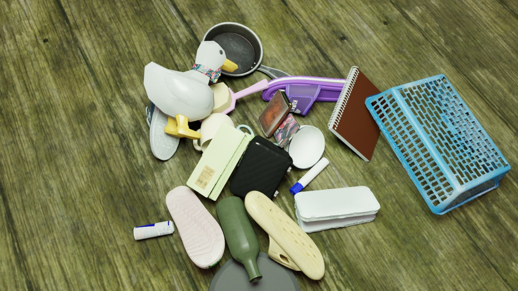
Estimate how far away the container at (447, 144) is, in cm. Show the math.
Opposite edges: (404, 83), (476, 197)
True span across the line of sight ~ 35.7 cm
Span in pixels = sqrt((476 - 404)**2 + (197 - 83)**2) = 135 px
Focal length ~ 370 px
Depth = focal length * true span / span in pixels = 370 * 35.7 / 135 = 97.8 cm
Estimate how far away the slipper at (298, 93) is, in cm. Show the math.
Opposite edges: (262, 92), (338, 97)
True span across the line of sight ~ 21.7 cm
Span in pixels = sqrt((338 - 262)**2 + (97 - 92)**2) = 76 px
Depth = focal length * true span / span in pixels = 370 * 21.7 / 76 = 105.6 cm
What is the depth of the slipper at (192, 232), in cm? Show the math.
Opposite edges: (180, 185), (214, 265)
True span across the line of sight ~ 21.3 cm
Span in pixels = sqrt((214 - 180)**2 + (265 - 185)**2) = 87 px
Depth = focal length * true span / span in pixels = 370 * 21.3 / 87 = 90.6 cm
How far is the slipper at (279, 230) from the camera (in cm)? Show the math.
Opposite edges: (244, 199), (322, 277)
True span across the line of sight ~ 26.6 cm
Span in pixels = sqrt((322 - 244)**2 + (277 - 199)**2) = 110 px
Depth = focal length * true span / span in pixels = 370 * 26.6 / 110 = 89.5 cm
